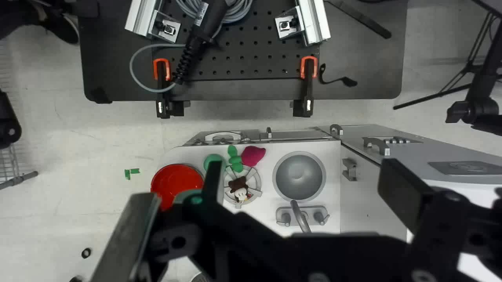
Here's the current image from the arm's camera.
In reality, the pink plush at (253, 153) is 6.7 centimeters wide.
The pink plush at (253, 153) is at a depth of 85.0 centimeters.
